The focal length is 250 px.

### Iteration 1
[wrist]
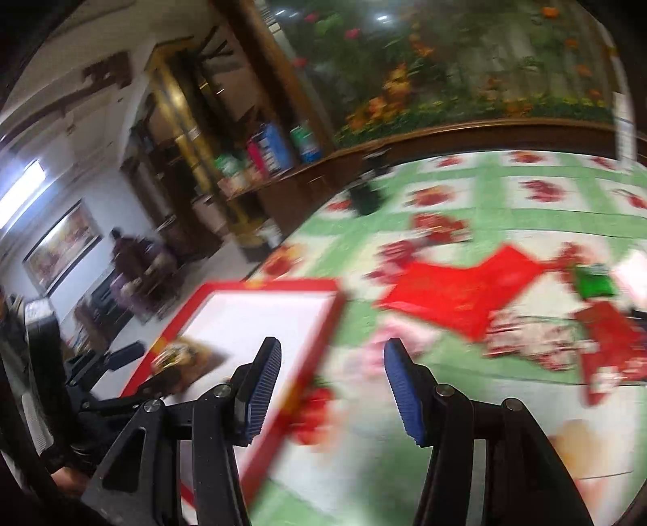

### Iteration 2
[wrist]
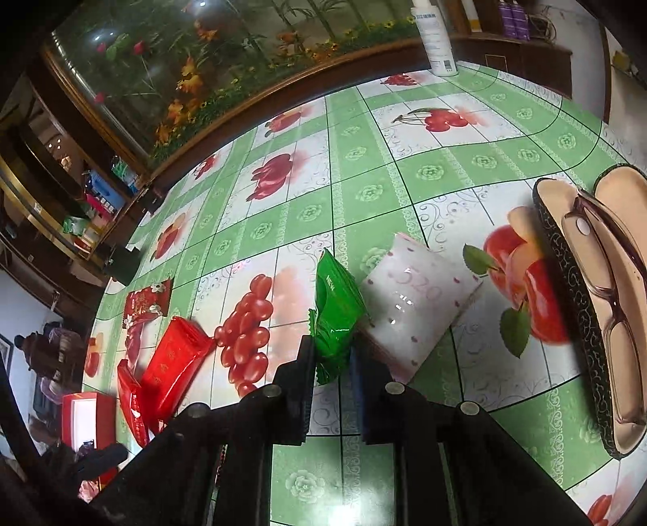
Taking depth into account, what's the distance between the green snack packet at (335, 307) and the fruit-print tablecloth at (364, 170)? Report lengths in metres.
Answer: 0.151 m.
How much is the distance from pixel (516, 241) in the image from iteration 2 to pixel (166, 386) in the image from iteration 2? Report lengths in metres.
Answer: 0.263 m.
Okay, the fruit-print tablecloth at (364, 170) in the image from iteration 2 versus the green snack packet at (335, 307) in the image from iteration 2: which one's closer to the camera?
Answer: The green snack packet.
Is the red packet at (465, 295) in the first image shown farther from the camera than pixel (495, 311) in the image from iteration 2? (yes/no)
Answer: Yes.
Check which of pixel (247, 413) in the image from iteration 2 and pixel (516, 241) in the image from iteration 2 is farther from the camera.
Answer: Pixel (516, 241) in the image from iteration 2.
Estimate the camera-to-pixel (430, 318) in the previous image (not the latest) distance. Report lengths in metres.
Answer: 0.192 m.
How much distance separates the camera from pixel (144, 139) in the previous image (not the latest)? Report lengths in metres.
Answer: 2.434 m.
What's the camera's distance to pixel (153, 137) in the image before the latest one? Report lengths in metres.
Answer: 2.572 m.
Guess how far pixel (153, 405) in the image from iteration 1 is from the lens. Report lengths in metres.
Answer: 0.062 m.
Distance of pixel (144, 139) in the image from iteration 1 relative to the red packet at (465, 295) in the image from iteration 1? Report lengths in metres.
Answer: 4.152 m.
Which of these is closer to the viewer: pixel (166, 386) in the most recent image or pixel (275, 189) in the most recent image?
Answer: Pixel (166, 386) in the most recent image.
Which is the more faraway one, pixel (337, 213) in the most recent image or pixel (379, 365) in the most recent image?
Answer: Pixel (337, 213) in the most recent image.
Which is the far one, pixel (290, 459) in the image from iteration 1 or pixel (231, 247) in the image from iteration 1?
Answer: Pixel (231, 247) in the image from iteration 1.
